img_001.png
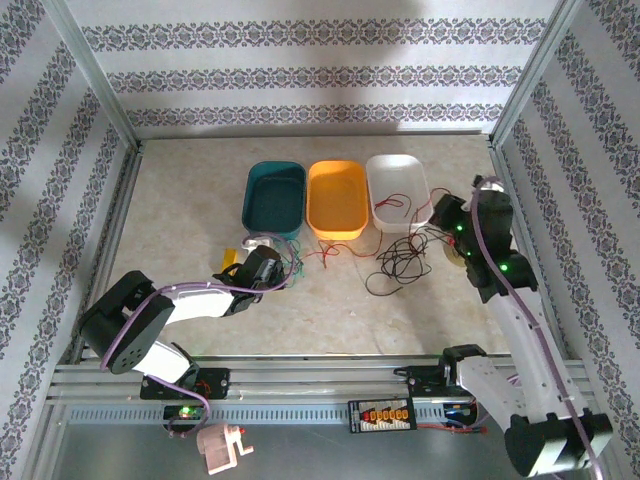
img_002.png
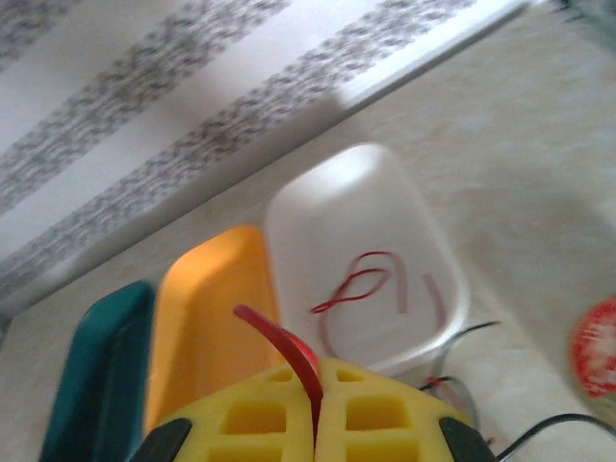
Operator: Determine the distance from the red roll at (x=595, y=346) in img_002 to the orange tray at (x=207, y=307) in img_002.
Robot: roughly 41.7 cm
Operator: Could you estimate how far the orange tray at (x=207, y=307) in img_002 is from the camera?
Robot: roughly 50.8 cm
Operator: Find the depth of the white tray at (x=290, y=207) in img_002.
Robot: roughly 45.7 cm
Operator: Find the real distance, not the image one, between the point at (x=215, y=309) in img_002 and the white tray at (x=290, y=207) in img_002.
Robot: roughly 17.2 cm
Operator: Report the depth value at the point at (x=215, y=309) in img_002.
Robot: roughly 50.0 cm
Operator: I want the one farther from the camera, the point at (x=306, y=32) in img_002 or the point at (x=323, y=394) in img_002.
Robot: the point at (x=306, y=32) in img_002
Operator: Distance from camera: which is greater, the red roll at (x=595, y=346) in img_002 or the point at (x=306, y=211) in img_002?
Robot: the point at (x=306, y=211) in img_002
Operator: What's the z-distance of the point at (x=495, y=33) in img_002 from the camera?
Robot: roughly 49.5 cm
